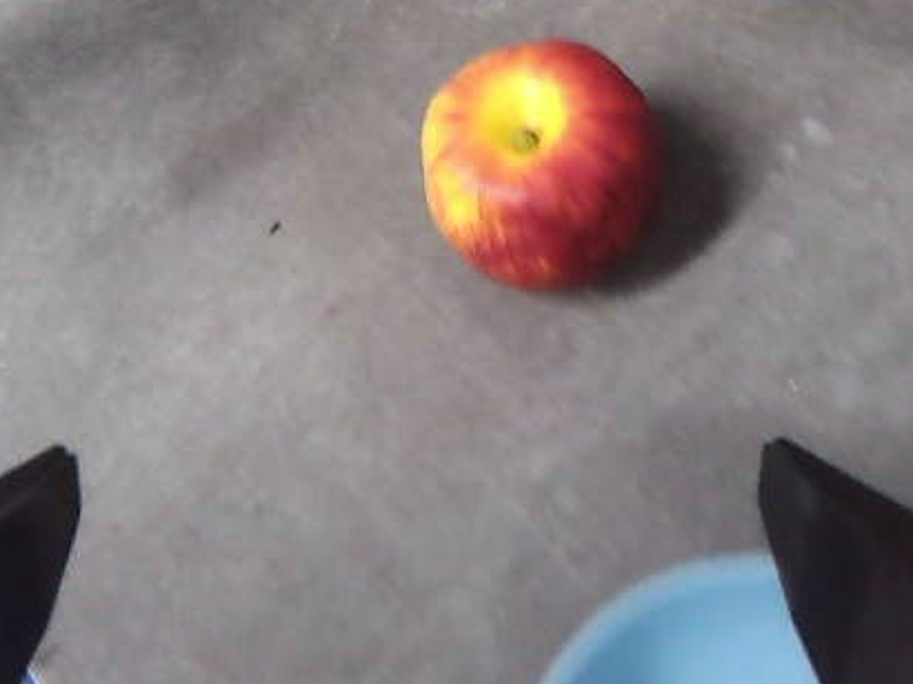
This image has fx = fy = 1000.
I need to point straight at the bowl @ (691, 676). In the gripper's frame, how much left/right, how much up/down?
right: 7 centimeters and down: 12 centimeters
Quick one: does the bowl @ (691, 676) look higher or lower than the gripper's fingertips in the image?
lower
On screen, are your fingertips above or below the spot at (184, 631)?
above
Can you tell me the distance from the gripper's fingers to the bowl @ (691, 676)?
16 centimeters
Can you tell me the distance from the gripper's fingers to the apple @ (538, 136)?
18 centimeters
